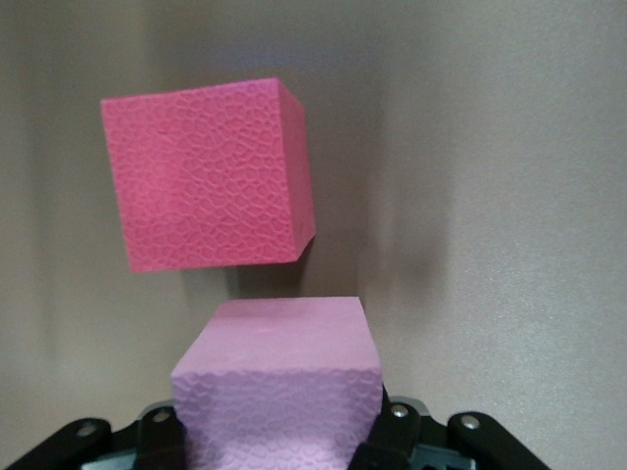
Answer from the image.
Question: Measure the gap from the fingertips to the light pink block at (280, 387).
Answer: 2.4 in

